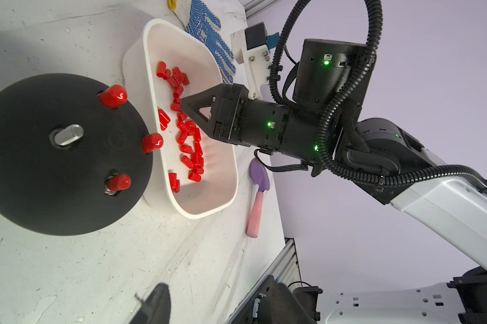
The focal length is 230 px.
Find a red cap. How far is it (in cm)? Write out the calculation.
Location: (112, 97)
Endpoints: (103, 104), (125, 89)
Size in the image = sqrt((125 - 103)**2 + (104 - 89)**2) = 27 px
True size ~ 1.8 cm
Depth = focal length * true size / size in the image = 230 * 1.8 / 27 = 15.3 cm
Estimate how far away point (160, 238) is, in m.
0.319
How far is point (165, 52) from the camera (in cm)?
35.2
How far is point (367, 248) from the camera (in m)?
0.651
